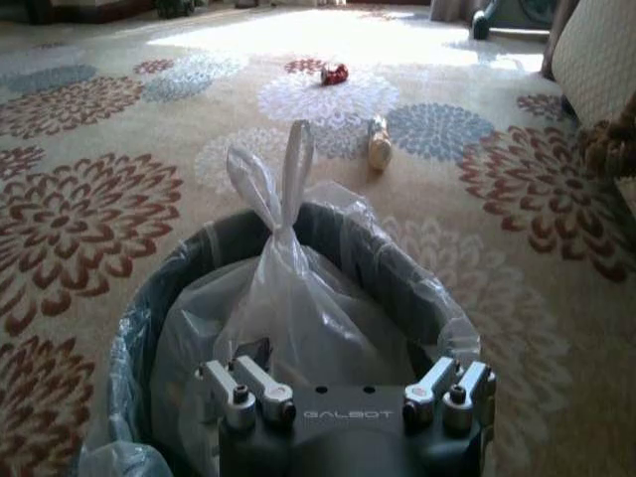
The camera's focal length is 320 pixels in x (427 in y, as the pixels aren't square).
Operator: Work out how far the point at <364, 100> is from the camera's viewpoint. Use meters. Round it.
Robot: 1.22m.
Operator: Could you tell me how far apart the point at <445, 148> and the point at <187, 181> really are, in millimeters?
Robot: 735mm.
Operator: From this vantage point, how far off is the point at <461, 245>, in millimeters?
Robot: 664mm.
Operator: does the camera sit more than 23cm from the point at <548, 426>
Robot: Yes.
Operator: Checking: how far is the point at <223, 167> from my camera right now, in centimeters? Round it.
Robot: 91cm.
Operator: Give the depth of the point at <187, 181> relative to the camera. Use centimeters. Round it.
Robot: 87cm.
